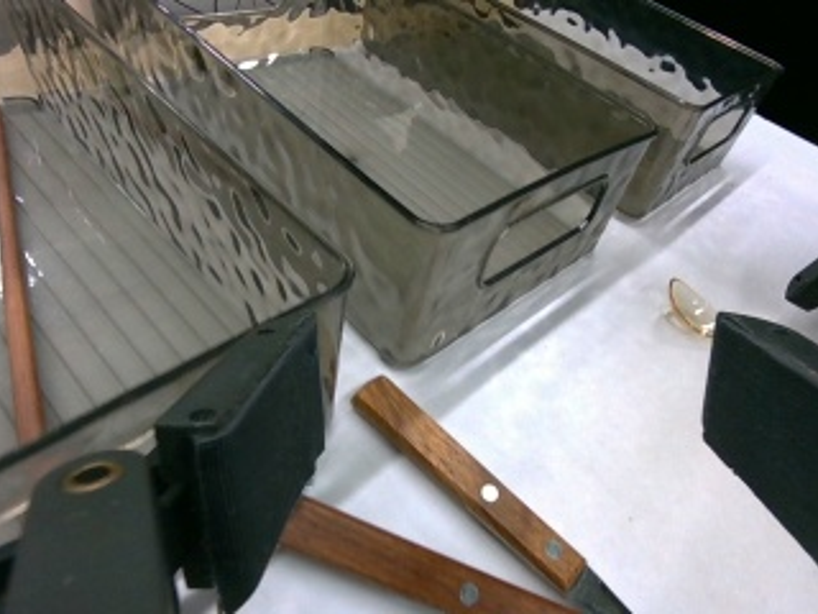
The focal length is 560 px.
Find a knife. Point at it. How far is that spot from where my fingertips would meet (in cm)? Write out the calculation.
Where the fingertips would meet: at (517, 344), depth ≈ 11.4 cm
Knife: at (384, 405), depth ≈ 20.2 cm
Forward = object depth − fingertip depth = 20.2 − 11.4 = 8.8 cm
Right of the fingertips ≈ -4.1 cm
Down from the fingertips ≈ 2.8 cm
Straight-line distance = √(forward² + right² + down²) = √(8.8² + (-4.1)² + 2.8²) = 10.1 cm
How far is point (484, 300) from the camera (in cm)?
23.6
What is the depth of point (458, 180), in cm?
32.9
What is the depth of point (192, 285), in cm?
22.9
